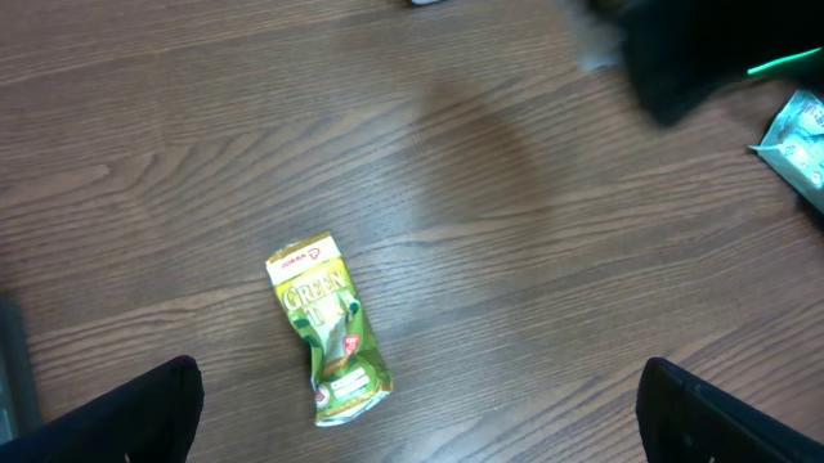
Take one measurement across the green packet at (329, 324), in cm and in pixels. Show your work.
Real size ≈ 12.8 cm
Endpoints: (303, 241), (358, 415)
Size in pixels = √((358 - 303)² + (415 - 241)²) = 182 px
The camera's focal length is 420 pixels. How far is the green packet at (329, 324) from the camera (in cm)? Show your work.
Distance from the camera = focal length × real size / size in pixels = 420 × 12.8 / 182 = 29.5 cm
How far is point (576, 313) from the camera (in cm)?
37.1
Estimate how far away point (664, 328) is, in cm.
37.9
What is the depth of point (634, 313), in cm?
37.8
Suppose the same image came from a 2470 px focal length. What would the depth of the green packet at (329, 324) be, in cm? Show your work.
Distance from the camera = focal length × real size / size in pixels = 2470 × 12.8 / 182 = 173.7 cm
